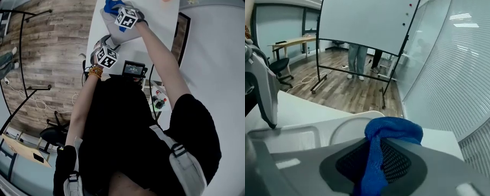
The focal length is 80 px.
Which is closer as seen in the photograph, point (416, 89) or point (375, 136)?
point (375, 136)

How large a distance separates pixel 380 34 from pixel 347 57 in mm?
2236

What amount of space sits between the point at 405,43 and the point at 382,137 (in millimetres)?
1218

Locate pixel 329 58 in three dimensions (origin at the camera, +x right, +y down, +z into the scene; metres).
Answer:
(-1.263, -1.257, 2.413)

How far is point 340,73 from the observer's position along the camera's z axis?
189.2 cm

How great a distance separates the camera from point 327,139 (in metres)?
0.102

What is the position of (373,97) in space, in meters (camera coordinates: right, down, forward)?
(0.098, -0.005, 1.501)

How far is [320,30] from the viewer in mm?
876

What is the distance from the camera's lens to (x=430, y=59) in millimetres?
889

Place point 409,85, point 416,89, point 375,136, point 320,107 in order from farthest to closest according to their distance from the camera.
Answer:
point 409,85, point 416,89, point 320,107, point 375,136

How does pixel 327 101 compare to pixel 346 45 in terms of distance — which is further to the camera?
pixel 346 45

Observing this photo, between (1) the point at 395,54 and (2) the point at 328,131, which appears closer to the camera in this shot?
(2) the point at 328,131

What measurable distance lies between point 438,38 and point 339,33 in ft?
4.474

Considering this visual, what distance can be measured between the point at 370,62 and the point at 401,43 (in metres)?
1.959

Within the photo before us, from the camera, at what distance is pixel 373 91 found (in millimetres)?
1651

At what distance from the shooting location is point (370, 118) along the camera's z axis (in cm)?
14.5

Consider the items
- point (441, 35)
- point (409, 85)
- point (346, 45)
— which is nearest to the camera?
point (441, 35)

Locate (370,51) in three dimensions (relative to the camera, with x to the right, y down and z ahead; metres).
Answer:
(0.095, -1.837, 2.910)

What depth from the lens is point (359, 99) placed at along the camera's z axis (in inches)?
54.43

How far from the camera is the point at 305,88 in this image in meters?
1.309

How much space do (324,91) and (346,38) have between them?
2.993 feet

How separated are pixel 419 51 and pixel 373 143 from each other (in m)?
1.761

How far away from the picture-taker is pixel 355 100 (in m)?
1.360
